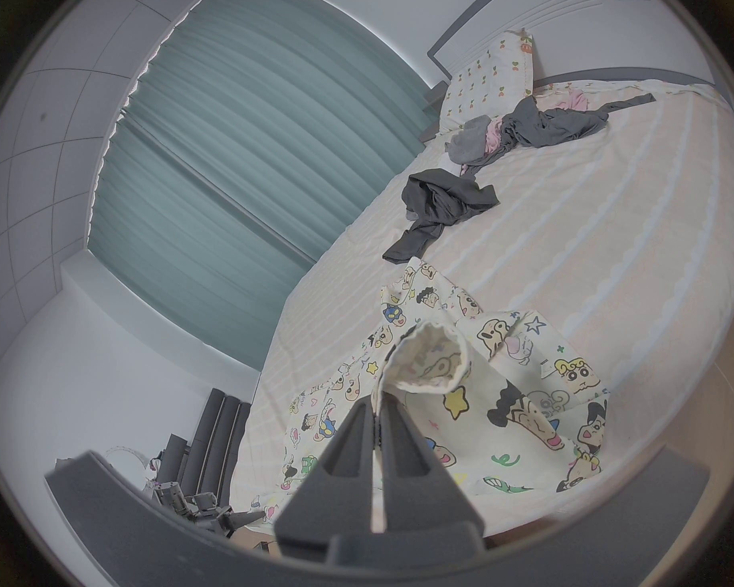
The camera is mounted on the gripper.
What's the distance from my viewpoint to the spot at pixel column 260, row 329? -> The camera is separated from the spot at pixel column 260, row 329 by 2102 mm.
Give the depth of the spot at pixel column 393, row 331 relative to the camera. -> The spot at pixel column 393, row 331 sits 382 mm from the camera.
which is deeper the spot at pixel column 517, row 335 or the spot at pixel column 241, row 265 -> Checking the spot at pixel column 517, row 335 against the spot at pixel column 241, row 265, the farther from the camera turns out to be the spot at pixel column 241, row 265.
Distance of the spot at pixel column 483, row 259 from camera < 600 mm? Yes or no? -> Yes.
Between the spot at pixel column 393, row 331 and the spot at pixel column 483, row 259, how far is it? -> Straight-line distance, the spot at pixel column 483, row 259 to the spot at pixel column 393, row 331: 208 mm.
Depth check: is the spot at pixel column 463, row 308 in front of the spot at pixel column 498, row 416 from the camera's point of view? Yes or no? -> No.
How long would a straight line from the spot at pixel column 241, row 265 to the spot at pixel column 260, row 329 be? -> The spot at pixel column 241, row 265 and the spot at pixel column 260, row 329 sit about 767 mm from each other.
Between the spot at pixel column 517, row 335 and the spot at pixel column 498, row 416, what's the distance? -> A straight line from the spot at pixel column 517, row 335 to the spot at pixel column 498, row 416 would be 142 mm long.
